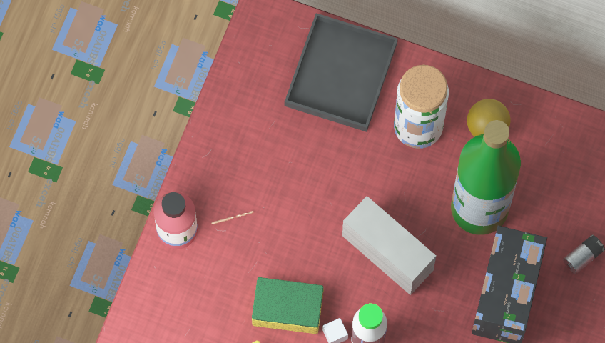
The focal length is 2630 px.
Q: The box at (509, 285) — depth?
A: around 10.9 feet
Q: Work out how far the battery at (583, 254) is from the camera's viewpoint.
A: around 11.1 feet
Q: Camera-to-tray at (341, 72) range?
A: around 11.4 feet
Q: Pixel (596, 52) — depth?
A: around 11.7 feet
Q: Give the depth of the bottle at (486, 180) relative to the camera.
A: around 10.6 feet
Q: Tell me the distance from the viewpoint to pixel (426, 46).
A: around 12.4 feet
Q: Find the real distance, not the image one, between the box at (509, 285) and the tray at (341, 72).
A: around 1.3 feet
